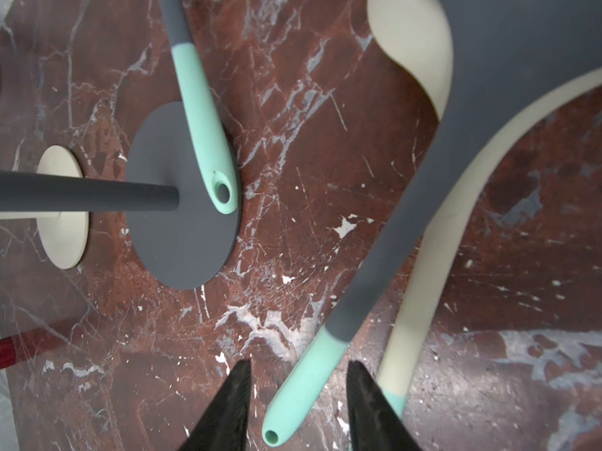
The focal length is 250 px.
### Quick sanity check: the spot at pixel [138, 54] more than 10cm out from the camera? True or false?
True.

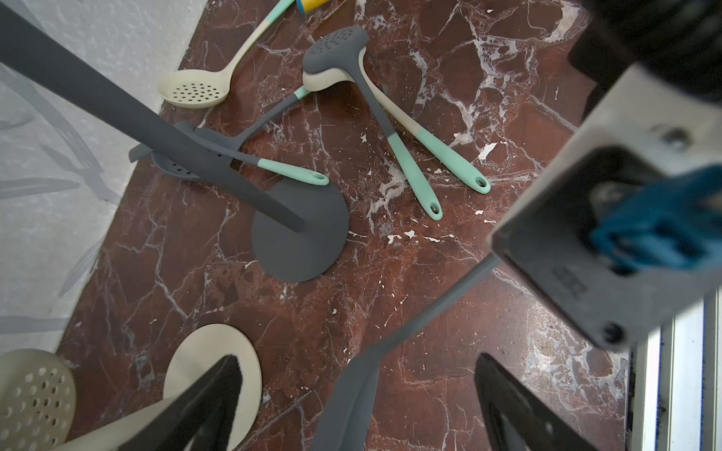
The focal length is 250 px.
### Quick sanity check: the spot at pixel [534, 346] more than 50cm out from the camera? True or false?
False.

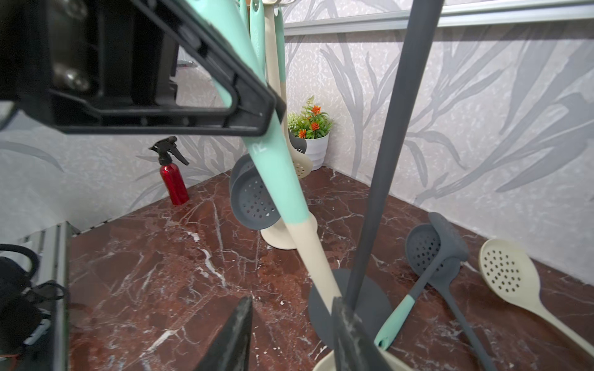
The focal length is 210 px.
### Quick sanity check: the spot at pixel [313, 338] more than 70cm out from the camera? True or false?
False.

